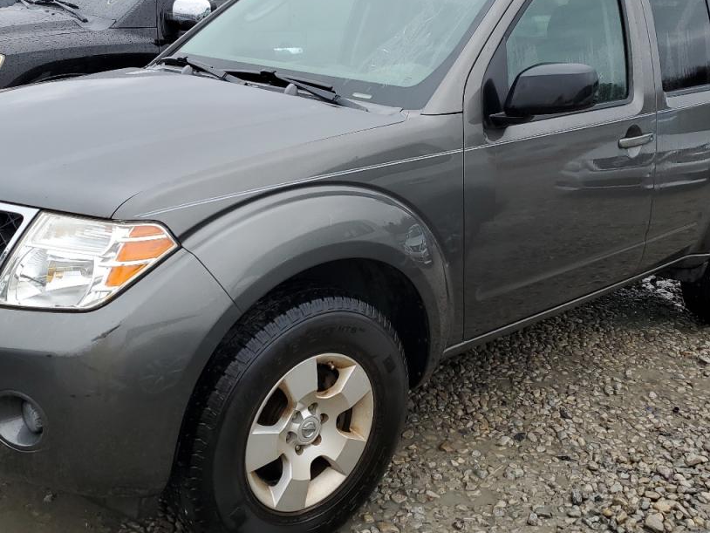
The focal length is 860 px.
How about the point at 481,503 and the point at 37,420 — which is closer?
the point at 37,420

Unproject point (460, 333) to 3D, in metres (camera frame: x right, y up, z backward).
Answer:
(0.37, -0.24, -3.07)

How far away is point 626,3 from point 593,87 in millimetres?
677

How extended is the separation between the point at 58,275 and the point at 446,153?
1269 mm

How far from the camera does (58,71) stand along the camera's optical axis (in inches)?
212

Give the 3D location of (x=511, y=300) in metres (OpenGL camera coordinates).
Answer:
(0.58, -0.12, -3.20)

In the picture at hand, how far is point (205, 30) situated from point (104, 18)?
7.89ft

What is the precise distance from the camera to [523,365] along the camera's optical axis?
4.11 m

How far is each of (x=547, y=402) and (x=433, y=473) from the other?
799 mm

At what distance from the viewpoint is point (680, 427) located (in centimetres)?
361

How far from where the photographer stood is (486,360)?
13.6 ft

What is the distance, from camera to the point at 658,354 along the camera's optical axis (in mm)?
4332

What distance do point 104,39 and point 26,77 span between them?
0.57 metres

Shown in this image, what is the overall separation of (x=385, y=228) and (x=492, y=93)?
67 centimetres

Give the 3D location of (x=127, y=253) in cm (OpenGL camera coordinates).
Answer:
(-57, 3, -216)

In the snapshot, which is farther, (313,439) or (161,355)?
(313,439)

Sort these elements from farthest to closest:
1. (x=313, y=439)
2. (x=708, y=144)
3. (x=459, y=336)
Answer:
(x=708, y=144), (x=459, y=336), (x=313, y=439)

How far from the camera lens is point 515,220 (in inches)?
120

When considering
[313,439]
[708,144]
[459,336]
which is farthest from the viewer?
[708,144]

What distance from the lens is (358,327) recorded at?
255cm

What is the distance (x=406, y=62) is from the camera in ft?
9.83

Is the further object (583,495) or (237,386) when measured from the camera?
(583,495)

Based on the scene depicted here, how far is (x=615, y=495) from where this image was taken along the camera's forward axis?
310 cm
